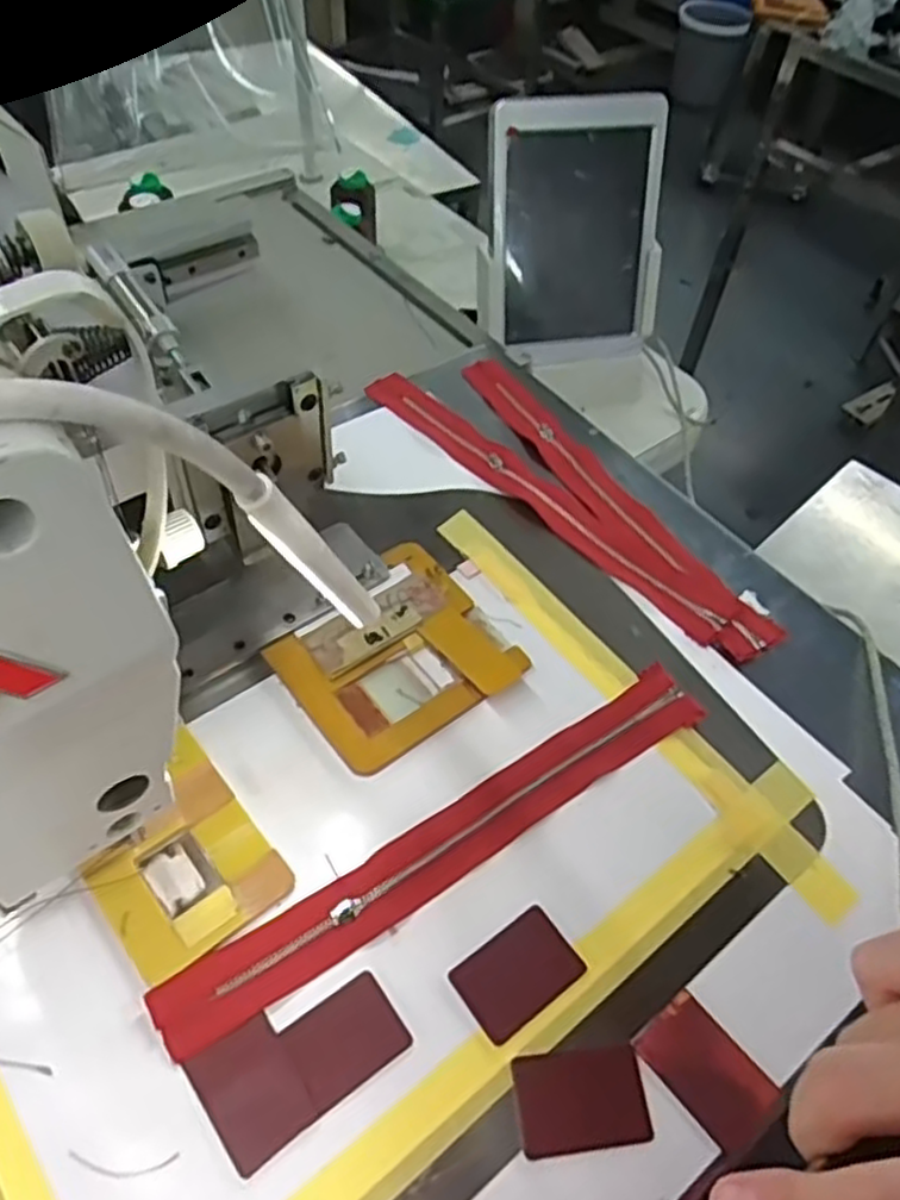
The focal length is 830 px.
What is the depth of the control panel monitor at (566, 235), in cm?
71.1
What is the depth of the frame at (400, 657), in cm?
44.9
